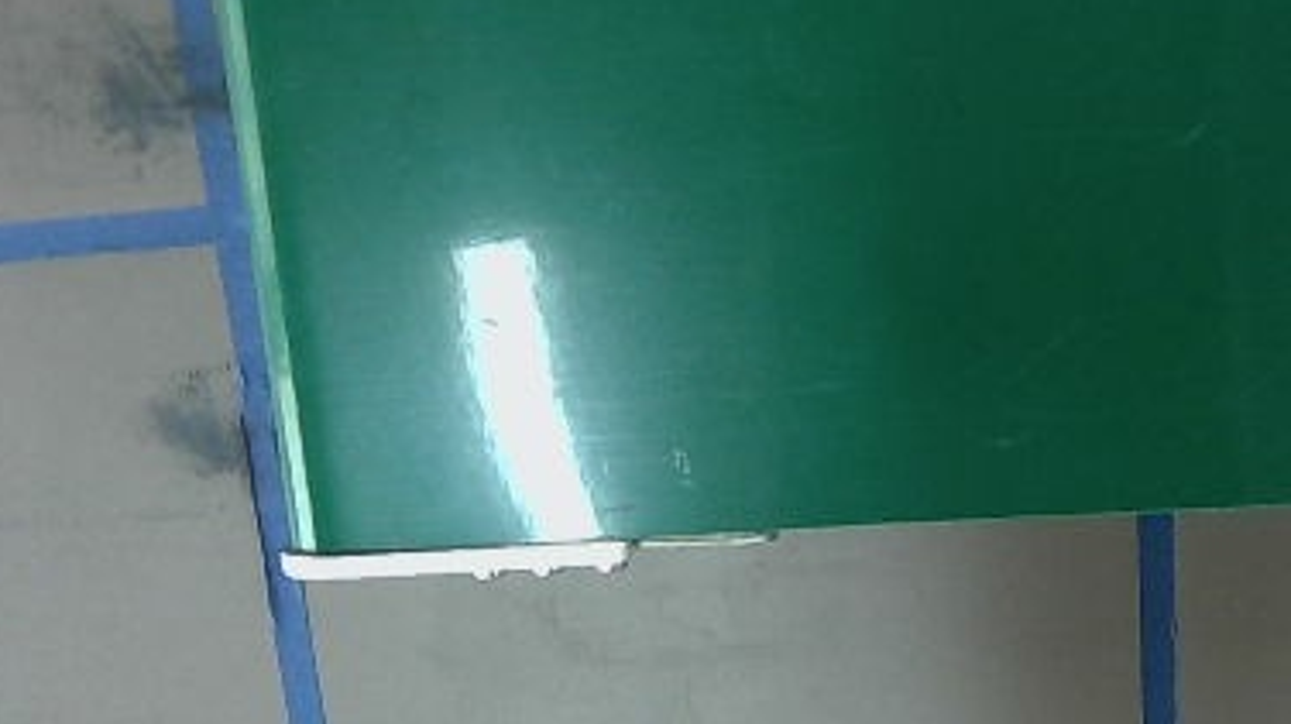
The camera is 17 in above the work surface.
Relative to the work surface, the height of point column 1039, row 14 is 3 in.
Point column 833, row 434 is 3 in above the work surface.
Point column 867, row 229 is 3 in above the work surface.
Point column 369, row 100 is 3 in above the work surface.
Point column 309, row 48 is 3 in above the work surface.
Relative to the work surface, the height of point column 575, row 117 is 3 in.
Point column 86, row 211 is 0 in above the work surface.
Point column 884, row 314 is 3 in above the work surface.
